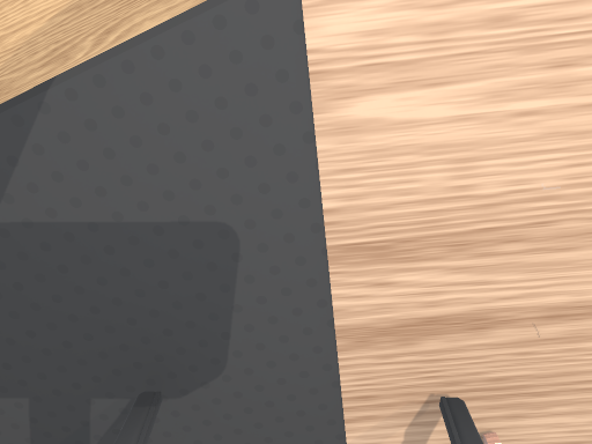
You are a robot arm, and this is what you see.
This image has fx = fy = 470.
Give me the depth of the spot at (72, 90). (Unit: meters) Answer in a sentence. The camera sees the spot at (72, 90) at a depth of 0.113 meters.
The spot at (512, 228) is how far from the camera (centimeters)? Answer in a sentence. The spot at (512, 228) is at a depth of 12.7 centimeters.
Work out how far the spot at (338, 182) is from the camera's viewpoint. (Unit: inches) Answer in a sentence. The estimated depth of the spot at (338, 182) from the camera is 4.8 inches.
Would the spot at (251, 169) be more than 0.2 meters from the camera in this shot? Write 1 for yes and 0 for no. 0
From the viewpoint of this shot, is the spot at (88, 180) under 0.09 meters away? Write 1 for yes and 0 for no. 0
